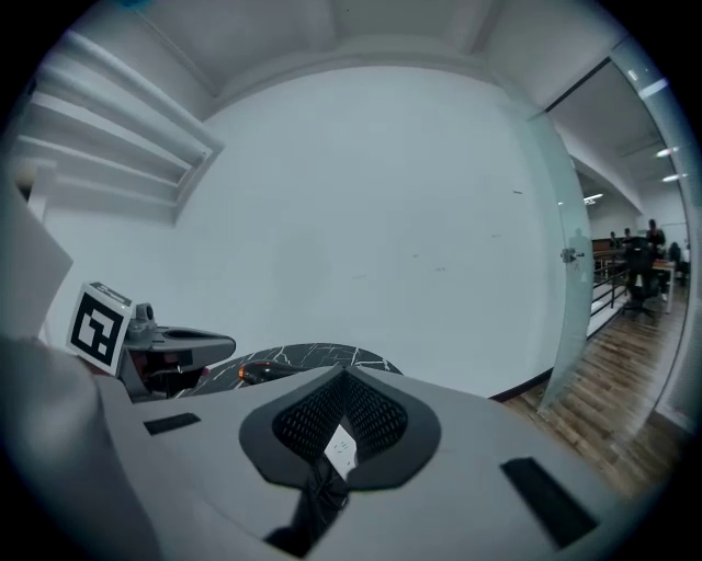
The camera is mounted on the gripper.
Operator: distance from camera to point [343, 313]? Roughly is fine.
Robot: Roughly 0.75 metres
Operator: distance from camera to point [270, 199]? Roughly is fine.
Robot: Roughly 0.73 metres
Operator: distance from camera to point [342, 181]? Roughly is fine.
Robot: Roughly 0.71 metres
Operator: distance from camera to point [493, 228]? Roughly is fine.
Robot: Roughly 0.67 metres
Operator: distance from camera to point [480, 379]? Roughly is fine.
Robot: Roughly 0.74 metres
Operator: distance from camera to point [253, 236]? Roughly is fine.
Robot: Roughly 0.75 metres
